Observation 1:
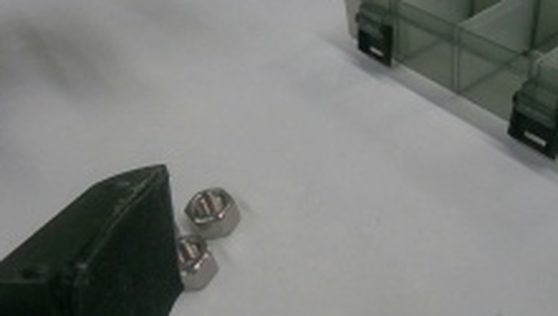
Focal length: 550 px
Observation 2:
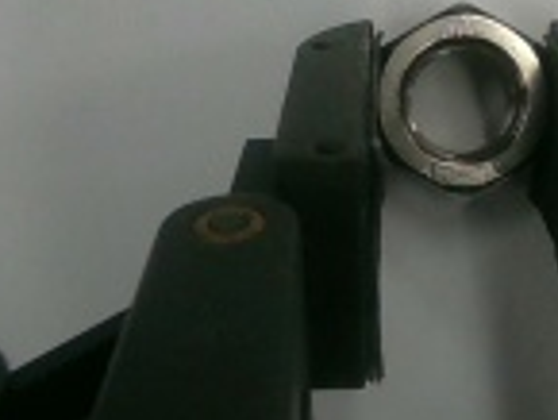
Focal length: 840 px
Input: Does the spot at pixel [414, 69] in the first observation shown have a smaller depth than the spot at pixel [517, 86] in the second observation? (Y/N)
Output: N
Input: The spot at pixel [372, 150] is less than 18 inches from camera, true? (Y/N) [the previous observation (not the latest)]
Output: Y
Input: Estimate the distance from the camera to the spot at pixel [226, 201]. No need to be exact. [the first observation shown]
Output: ~10 inches
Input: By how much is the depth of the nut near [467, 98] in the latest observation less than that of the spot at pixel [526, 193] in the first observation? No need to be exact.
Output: 5 inches
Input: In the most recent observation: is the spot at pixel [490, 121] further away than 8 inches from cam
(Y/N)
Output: N
